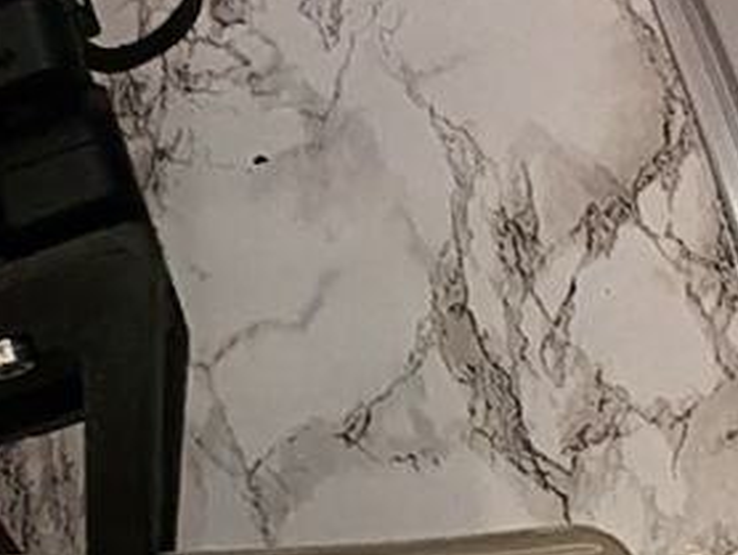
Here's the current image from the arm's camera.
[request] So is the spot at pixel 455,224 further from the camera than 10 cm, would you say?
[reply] yes
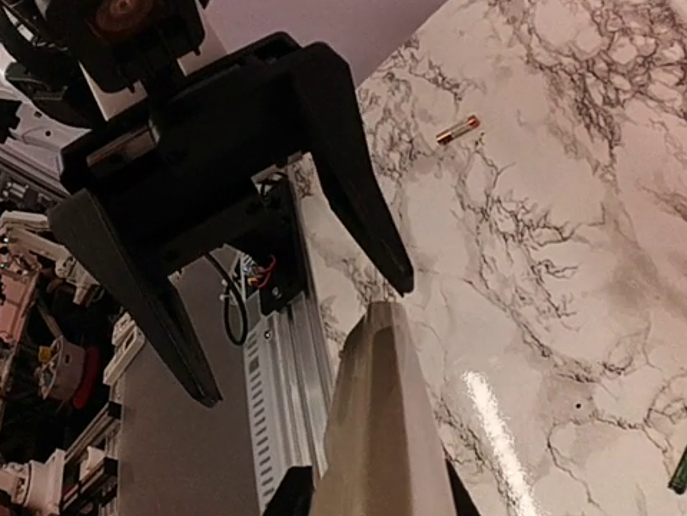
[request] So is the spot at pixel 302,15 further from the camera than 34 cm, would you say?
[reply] yes
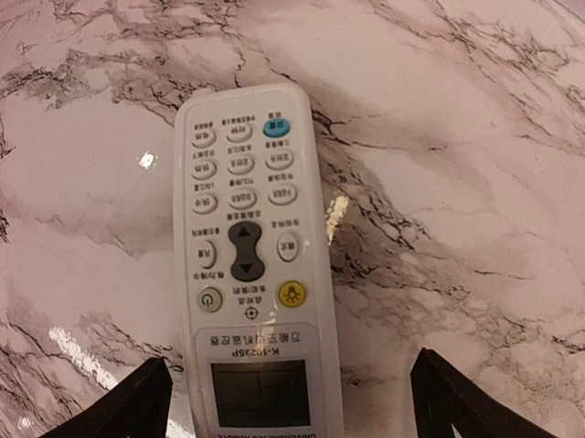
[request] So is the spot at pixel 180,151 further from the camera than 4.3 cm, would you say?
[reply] yes
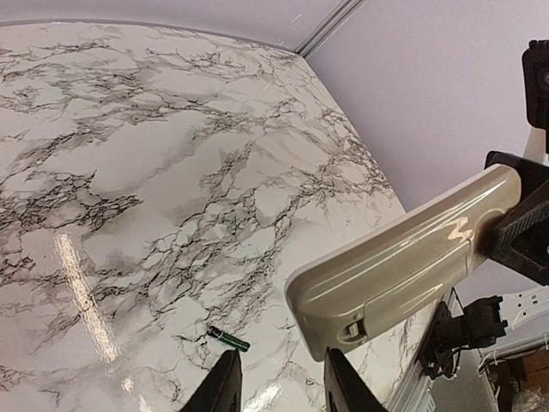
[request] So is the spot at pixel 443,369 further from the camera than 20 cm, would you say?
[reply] yes
